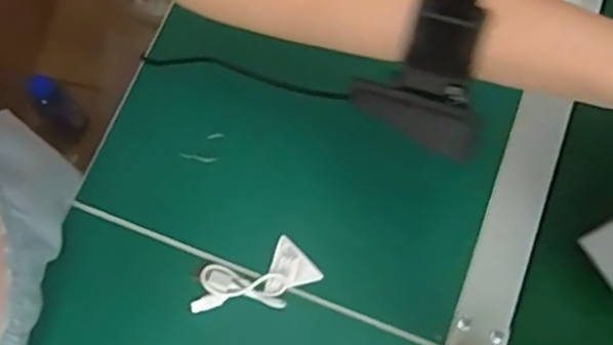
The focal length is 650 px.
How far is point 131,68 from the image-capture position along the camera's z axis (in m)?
1.29

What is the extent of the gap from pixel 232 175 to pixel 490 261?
20.7 cm

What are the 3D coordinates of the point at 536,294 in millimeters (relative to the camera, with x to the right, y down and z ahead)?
(200, 105, 561)

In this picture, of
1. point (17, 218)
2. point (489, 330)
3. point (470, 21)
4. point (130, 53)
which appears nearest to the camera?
point (470, 21)

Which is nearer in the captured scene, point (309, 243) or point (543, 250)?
point (309, 243)

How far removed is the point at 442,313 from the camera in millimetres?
483

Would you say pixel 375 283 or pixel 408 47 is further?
pixel 375 283

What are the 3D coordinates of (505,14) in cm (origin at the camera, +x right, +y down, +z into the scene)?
(9.3, -7.3, 30.1)

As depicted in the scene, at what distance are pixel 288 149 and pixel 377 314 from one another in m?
0.14

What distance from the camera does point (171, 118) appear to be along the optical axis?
0.51 m

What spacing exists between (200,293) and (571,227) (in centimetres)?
30.9

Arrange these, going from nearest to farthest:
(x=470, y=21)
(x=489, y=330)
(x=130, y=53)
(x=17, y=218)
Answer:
(x=470, y=21) → (x=17, y=218) → (x=489, y=330) → (x=130, y=53)

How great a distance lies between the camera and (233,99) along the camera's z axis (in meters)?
0.50

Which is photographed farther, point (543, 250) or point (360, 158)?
point (543, 250)

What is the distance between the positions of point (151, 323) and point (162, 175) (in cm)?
11.3

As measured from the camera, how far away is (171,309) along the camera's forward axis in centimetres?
46.7

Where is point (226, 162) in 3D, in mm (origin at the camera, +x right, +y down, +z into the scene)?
(-63, -8, 505)

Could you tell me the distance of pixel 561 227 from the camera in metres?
0.54

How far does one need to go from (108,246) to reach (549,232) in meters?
0.36

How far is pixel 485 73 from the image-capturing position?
0.33 meters

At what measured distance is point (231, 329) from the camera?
18.44 inches

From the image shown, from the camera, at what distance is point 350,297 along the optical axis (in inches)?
19.00

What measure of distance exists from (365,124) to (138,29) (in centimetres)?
92.0
